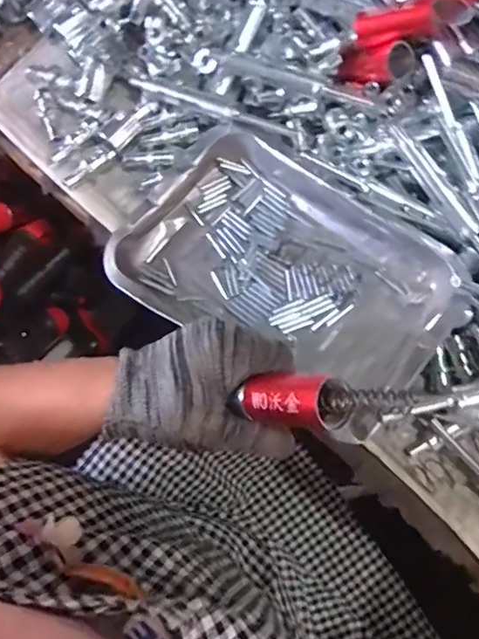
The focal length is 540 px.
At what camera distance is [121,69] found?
0.50 meters

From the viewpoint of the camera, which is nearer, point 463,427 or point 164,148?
point 463,427

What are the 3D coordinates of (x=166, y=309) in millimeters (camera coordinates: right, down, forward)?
(-57, -8, 420)

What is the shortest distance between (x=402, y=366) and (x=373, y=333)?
4.4 cm

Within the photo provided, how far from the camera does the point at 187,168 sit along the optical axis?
18.38 inches

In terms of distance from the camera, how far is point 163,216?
46.8 centimetres

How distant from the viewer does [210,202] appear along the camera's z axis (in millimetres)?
480

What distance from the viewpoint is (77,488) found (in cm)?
33.0

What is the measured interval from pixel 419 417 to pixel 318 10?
359 millimetres

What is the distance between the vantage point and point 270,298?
0.45m

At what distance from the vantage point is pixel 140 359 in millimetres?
340

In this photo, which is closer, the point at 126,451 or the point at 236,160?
the point at 236,160

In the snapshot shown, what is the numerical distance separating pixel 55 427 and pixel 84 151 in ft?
0.85

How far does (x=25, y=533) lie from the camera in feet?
0.86

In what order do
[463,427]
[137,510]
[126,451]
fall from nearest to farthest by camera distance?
[137,510] < [463,427] < [126,451]

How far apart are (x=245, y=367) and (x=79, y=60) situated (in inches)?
13.86

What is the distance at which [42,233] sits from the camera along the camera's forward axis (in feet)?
1.92

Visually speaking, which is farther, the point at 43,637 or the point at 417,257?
the point at 417,257

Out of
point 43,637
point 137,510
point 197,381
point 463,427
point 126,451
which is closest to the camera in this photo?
point 43,637

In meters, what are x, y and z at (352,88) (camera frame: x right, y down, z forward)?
(0.097, -0.199, 0.464)

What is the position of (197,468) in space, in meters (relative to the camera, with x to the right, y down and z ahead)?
(-0.044, 0.158, 0.576)

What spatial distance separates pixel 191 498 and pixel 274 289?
10.32 inches

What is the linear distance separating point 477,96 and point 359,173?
10.9cm
